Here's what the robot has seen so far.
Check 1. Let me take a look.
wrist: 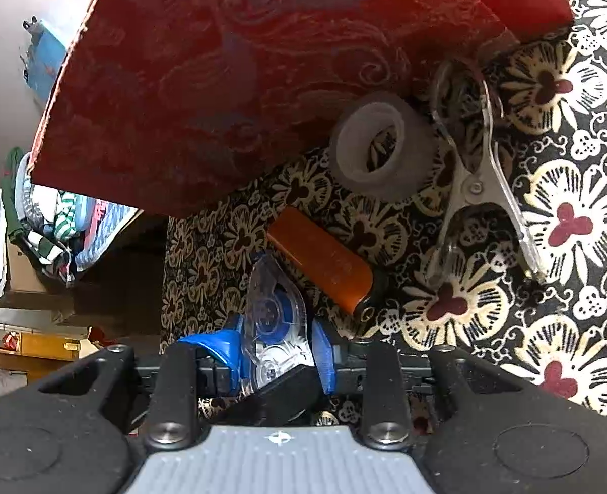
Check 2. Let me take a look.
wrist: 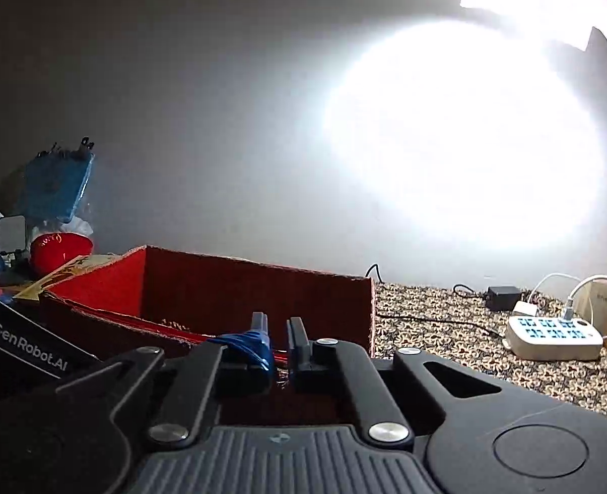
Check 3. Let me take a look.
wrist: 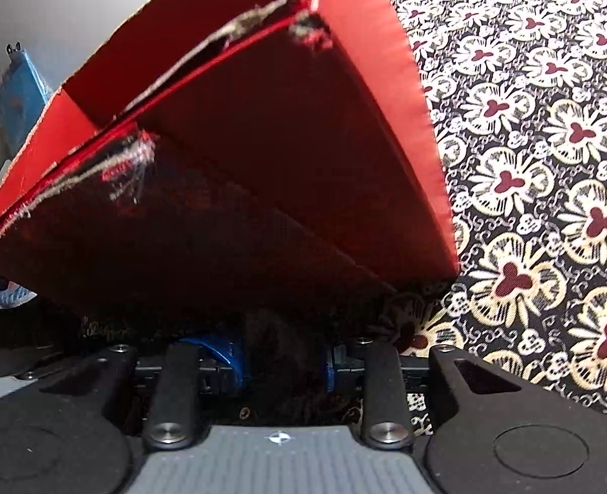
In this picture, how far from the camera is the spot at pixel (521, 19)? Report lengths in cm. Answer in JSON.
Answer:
{"result_cm": 18.2}
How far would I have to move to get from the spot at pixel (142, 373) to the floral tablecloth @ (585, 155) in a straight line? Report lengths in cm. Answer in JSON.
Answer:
{"result_cm": 19.2}
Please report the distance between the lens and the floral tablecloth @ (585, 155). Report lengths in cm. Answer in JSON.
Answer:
{"result_cm": 13.3}
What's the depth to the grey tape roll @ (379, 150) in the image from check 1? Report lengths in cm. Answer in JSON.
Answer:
{"result_cm": 15.1}
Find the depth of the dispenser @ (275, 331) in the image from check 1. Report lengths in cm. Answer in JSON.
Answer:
{"result_cm": 16.8}
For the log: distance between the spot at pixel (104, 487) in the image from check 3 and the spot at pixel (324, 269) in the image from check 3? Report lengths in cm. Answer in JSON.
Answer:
{"result_cm": 11.3}
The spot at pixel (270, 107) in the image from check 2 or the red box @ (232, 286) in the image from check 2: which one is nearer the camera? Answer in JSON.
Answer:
{"result": "red box @ (232, 286) in the image from check 2"}
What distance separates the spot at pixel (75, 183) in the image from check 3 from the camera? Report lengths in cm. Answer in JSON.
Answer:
{"result_cm": 9.6}
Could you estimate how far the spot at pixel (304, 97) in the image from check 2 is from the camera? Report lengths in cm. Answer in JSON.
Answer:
{"result_cm": 71.4}
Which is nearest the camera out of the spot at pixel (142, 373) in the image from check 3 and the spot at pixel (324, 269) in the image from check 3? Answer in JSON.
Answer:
{"result": "spot at pixel (142, 373) in the image from check 3"}
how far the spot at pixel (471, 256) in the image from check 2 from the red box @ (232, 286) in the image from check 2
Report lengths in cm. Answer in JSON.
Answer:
{"result_cm": 51.2}
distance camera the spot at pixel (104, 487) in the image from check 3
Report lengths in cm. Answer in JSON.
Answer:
{"result_cm": 3.9}
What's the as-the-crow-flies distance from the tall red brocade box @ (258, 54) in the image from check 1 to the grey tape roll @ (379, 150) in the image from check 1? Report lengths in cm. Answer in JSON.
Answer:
{"result_cm": 6.3}
